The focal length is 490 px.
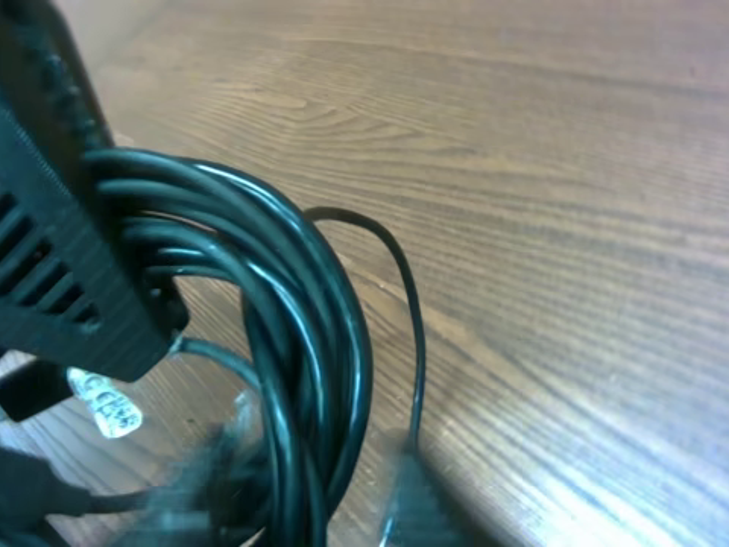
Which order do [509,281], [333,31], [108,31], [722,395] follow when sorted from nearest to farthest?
1. [722,395]
2. [509,281]
3. [333,31]
4. [108,31]

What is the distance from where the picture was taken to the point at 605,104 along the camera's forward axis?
33.9 centimetres

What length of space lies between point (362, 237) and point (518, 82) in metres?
0.17

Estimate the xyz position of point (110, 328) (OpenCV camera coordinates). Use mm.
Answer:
(-49, 11, 92)

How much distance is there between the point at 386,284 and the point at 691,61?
24.6 cm

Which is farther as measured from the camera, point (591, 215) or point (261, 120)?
point (261, 120)

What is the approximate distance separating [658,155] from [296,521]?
0.30m

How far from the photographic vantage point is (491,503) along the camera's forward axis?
22.8cm

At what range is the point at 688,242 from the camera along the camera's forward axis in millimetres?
267

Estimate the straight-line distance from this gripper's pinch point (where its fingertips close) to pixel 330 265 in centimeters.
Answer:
3.6

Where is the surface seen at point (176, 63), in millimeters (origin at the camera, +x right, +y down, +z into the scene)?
(-248, -278, 629)

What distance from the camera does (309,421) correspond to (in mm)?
98

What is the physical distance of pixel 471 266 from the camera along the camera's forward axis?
0.30m

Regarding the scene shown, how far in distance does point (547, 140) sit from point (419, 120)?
10.1 centimetres

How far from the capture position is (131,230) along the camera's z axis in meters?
0.10

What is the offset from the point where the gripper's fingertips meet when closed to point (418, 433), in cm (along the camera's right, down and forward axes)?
(3.5, 4.8, 16.2)

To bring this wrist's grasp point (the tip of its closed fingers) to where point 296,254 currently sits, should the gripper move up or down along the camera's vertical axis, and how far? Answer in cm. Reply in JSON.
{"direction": "up", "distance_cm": 3.8}

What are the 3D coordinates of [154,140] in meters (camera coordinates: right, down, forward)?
(-0.236, -0.149, 0.533)

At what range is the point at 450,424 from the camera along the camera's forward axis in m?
0.25

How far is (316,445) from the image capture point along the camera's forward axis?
9.7 centimetres

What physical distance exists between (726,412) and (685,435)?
19 mm

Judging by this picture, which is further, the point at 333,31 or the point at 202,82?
the point at 202,82

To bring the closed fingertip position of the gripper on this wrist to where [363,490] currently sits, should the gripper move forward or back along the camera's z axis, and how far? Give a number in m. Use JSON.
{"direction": "forward", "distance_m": 0.155}

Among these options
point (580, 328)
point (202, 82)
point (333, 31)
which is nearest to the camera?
point (580, 328)

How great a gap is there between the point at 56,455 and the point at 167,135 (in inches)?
13.47

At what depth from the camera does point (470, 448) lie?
0.801ft

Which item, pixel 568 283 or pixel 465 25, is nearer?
pixel 568 283
